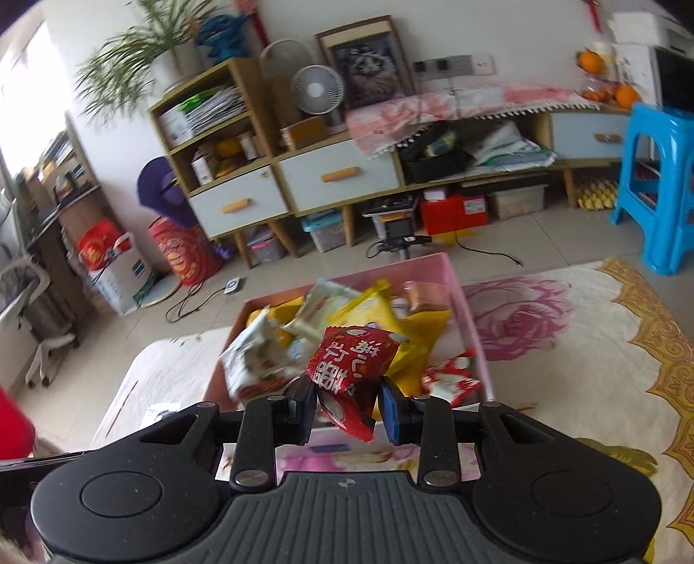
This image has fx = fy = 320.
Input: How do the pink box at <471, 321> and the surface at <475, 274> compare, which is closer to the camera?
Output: pink box at <471, 321>
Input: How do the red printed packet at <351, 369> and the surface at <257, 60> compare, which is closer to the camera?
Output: red printed packet at <351, 369>
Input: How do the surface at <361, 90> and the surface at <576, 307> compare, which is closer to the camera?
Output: surface at <576, 307>
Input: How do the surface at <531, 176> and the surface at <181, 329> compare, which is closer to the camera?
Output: surface at <531, 176>
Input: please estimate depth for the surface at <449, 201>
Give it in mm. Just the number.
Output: 988
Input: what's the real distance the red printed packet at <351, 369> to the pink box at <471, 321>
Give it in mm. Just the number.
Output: 154
